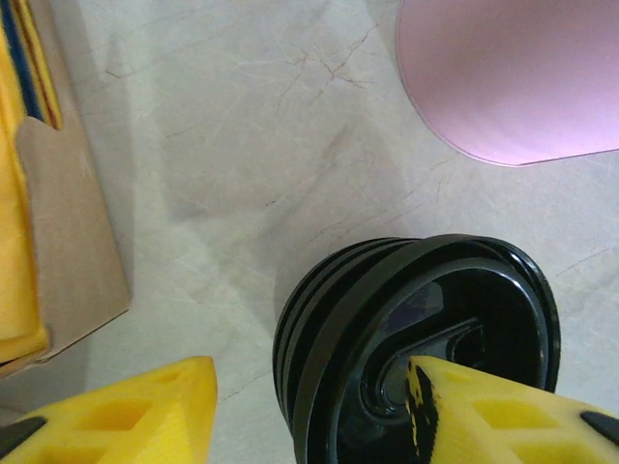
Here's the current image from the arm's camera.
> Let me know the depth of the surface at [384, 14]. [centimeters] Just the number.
15.8
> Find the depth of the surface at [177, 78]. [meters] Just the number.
0.150
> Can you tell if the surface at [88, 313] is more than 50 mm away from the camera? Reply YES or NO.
YES
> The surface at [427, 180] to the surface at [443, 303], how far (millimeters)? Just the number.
59
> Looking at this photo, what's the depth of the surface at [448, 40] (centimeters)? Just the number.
12.4
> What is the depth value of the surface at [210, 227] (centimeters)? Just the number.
15.5
